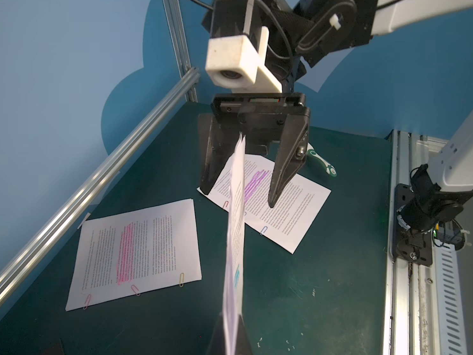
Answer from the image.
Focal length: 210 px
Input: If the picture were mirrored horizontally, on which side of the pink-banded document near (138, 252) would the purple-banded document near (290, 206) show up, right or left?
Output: Left.
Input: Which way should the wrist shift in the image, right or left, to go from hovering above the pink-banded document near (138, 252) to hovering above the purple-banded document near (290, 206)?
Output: Right.
